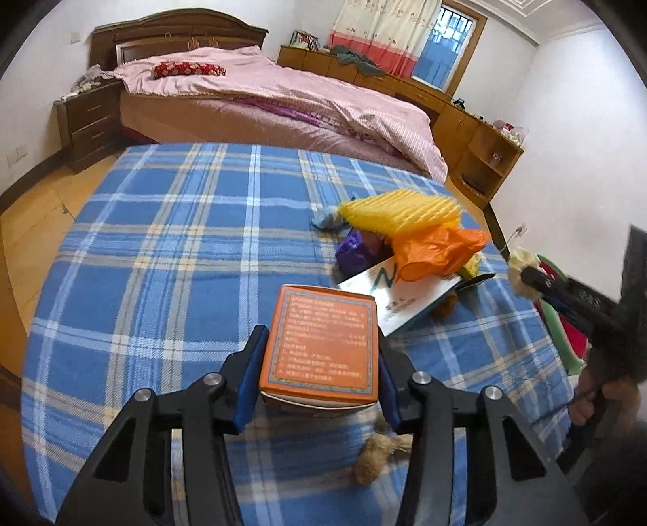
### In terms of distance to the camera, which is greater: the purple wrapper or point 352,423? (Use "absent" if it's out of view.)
The purple wrapper

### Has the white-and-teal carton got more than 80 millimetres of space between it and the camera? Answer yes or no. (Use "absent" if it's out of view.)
Yes

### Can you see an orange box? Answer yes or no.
Yes

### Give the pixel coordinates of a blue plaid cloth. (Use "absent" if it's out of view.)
182,251

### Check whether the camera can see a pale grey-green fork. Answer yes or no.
No

